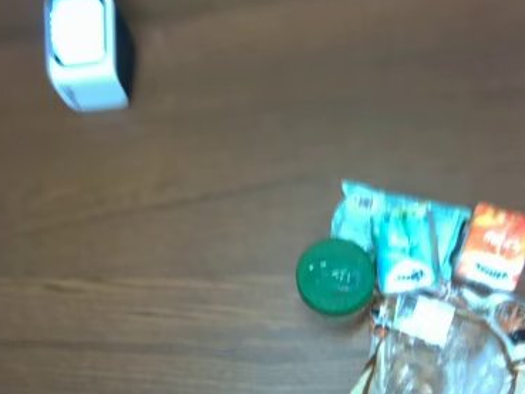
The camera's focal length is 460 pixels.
Which direction, left or right, would the packet at pixel (460,339) need to go to end up on the other side of the green lid at pixel (335,275) as seen by the camera?
left
Suppose the wrist-camera picture is spun 180 degrees. Of the green lid at pixel (335,275) or the packet at pixel (460,339), which ends up closer to the image's top?
the packet
Splitting the image with a vertical line between the green lid at pixel (335,275) and the packet at pixel (460,339), is the green lid at pixel (335,275) in the right or left part?
left
